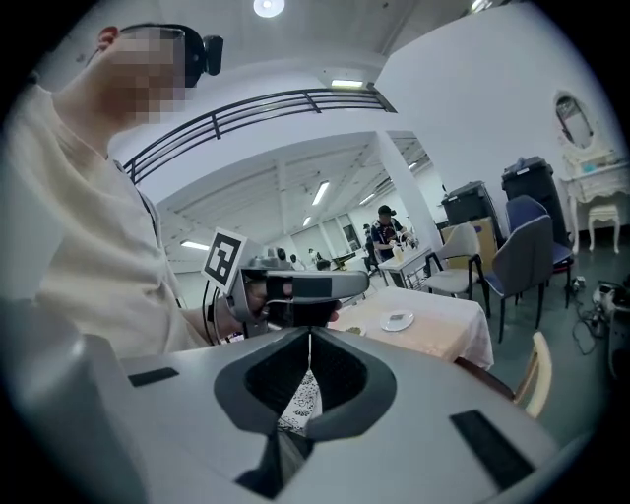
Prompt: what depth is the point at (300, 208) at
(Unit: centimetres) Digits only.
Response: 435.6

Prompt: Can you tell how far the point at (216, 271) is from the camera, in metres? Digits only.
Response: 0.155

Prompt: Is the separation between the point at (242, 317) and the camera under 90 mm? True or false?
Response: False

